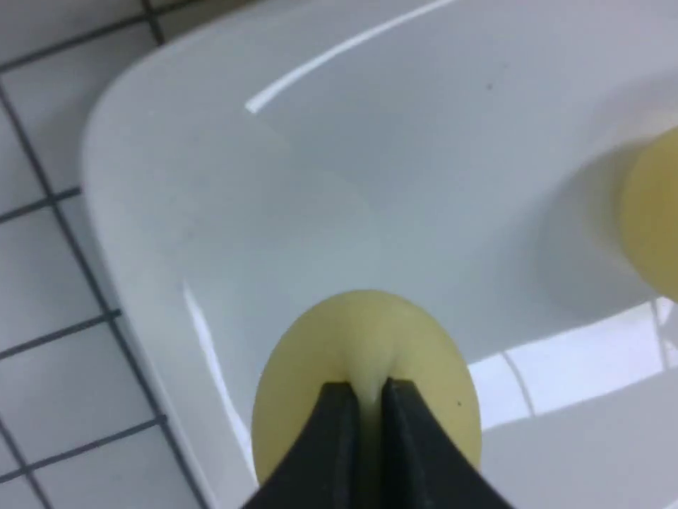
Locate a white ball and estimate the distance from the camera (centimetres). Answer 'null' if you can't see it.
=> null
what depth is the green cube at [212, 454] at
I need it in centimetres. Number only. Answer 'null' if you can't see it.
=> null
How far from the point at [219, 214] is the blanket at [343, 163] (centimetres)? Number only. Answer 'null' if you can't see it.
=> null
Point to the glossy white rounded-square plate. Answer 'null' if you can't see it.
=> [378, 141]
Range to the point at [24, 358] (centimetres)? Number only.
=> 21.9
